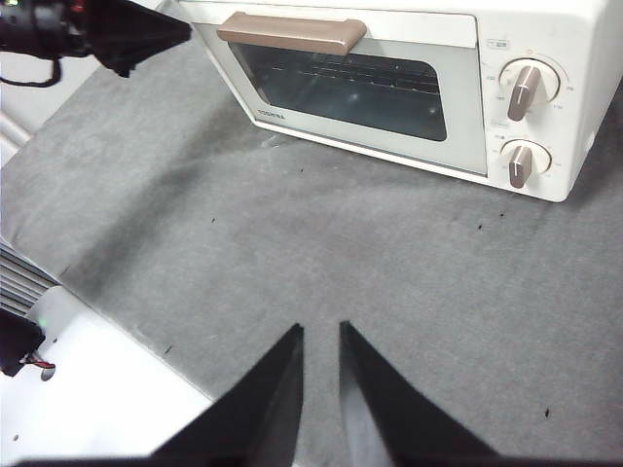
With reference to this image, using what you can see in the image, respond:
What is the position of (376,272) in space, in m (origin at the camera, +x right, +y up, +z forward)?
(0.055, -0.039, 0.421)

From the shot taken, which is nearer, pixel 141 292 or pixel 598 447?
pixel 598 447

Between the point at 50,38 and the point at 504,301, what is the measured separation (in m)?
0.457

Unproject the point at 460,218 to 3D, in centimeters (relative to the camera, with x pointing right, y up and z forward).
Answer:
(13.5, 1.3, 42.0)

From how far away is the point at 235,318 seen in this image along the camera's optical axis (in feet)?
1.470

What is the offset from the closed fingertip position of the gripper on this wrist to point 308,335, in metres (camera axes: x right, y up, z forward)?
(-0.012, -0.067, 0.288)

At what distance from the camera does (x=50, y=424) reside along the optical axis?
0.455 meters

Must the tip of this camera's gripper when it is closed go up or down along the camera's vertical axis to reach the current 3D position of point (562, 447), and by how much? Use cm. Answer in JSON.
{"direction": "down", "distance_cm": 11.9}

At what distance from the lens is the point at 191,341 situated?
0.452 m

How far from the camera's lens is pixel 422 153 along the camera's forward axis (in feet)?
1.377

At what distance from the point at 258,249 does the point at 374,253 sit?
0.132m

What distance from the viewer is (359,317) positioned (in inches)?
15.86

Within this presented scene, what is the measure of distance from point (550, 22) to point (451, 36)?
6.1 centimetres

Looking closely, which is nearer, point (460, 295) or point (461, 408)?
point (461, 408)

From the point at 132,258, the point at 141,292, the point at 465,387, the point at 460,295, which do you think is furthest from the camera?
the point at 132,258

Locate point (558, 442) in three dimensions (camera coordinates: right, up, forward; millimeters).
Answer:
(166, -146, 306)

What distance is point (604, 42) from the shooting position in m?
0.251

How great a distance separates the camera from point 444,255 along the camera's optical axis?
1.331 feet

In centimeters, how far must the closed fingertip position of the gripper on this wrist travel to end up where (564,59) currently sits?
22.7

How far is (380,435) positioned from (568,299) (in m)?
0.338

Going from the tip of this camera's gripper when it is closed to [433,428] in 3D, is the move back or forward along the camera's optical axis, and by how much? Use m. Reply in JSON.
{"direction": "back", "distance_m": 0.052}

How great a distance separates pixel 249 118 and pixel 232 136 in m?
0.036

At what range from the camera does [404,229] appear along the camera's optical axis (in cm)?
43.4

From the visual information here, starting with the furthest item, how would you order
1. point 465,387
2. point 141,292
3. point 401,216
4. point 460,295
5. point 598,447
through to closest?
point 141,292, point 401,216, point 460,295, point 465,387, point 598,447

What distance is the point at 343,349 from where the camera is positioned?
108mm

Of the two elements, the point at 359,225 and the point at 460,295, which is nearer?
the point at 460,295

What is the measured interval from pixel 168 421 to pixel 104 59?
351 millimetres
